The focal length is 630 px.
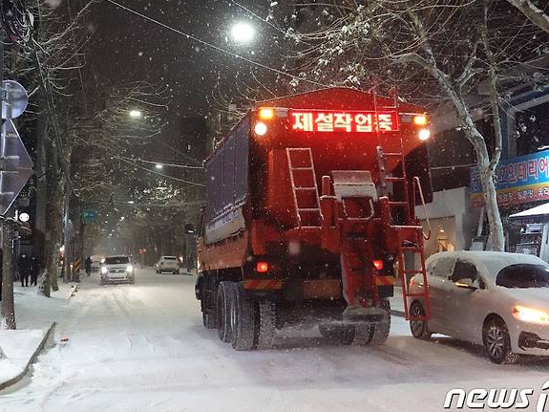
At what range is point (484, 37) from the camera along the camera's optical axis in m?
16.2

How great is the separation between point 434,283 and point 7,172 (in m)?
7.52

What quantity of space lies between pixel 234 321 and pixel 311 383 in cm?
298

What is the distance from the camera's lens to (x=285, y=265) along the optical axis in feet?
31.7

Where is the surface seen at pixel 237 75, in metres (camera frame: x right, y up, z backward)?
(-1.76, 6.14, -29.73)

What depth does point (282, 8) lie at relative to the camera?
28878mm

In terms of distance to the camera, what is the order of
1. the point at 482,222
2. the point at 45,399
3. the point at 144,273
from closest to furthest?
the point at 45,399 < the point at 482,222 < the point at 144,273

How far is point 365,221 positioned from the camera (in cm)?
908

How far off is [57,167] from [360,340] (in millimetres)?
18570

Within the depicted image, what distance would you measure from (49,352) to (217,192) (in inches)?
170

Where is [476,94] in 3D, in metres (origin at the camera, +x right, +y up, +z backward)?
(7.71, 4.26, -24.01)

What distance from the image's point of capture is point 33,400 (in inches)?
275

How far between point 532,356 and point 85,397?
6.65 meters

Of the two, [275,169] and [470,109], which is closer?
[275,169]

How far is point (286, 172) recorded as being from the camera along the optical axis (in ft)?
30.5

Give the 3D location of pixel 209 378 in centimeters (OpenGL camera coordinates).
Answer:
(-85, -224, -824)

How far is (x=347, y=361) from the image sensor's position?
931 cm

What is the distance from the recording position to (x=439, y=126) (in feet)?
89.5

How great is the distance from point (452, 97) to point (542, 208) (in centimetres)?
468

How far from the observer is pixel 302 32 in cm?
3267

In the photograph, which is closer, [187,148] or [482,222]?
[482,222]

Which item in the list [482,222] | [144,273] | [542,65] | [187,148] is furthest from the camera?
[187,148]

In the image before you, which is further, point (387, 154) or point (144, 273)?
point (144, 273)
